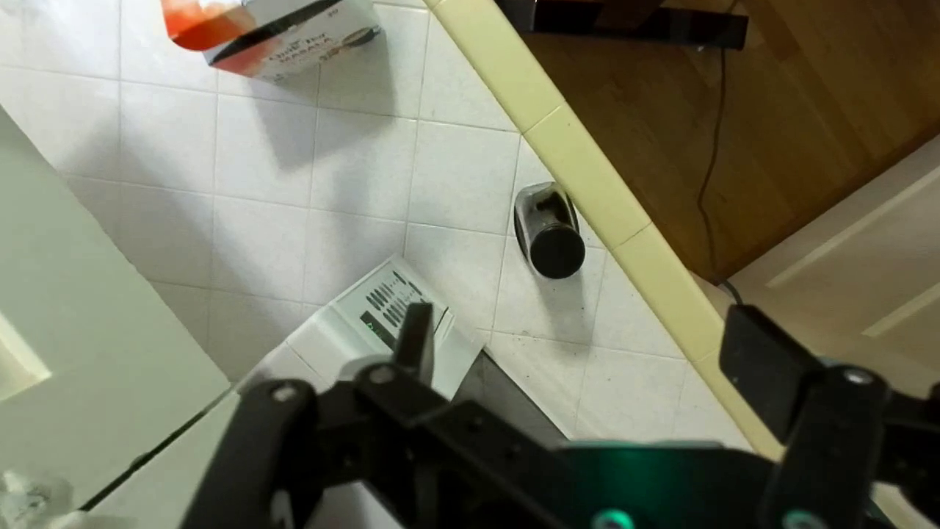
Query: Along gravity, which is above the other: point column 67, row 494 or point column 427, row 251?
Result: point column 67, row 494
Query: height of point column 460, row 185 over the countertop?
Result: around 0 millimetres
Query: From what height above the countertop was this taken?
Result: around 573 millimetres
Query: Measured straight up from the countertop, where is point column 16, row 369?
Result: around 413 millimetres
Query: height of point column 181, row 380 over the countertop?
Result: around 363 millimetres
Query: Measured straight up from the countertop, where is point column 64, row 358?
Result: around 400 millimetres
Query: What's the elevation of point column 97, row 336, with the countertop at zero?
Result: around 382 millimetres
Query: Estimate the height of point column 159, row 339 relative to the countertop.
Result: around 357 millimetres
